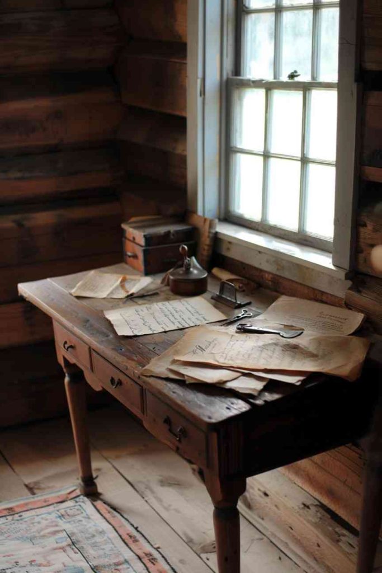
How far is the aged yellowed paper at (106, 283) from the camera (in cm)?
285.2
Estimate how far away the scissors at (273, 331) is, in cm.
227.5
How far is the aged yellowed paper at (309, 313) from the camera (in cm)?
237.3
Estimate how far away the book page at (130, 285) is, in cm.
283.0
